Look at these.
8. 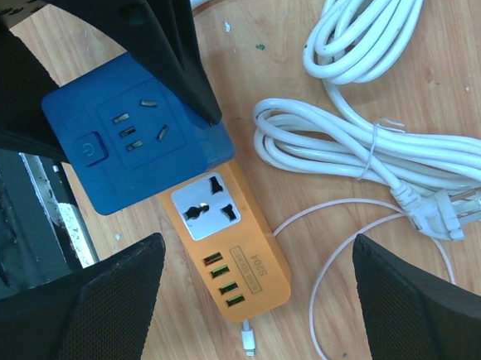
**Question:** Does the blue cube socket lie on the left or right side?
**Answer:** left

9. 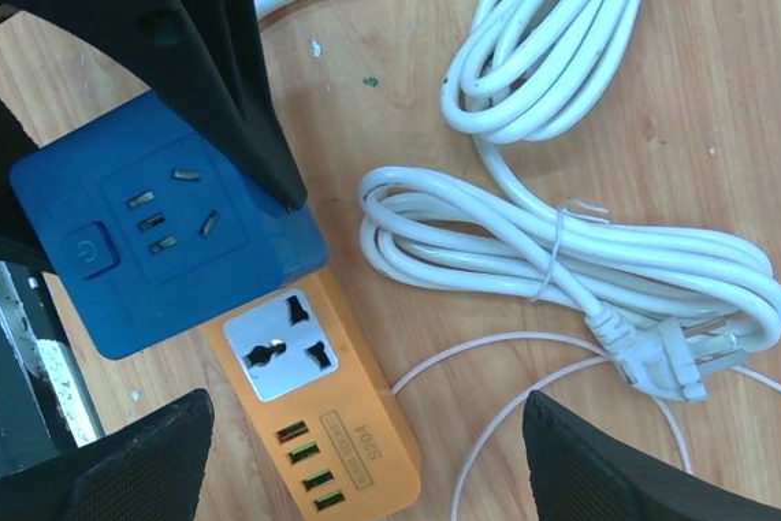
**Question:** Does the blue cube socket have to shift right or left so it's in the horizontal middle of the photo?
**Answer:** right

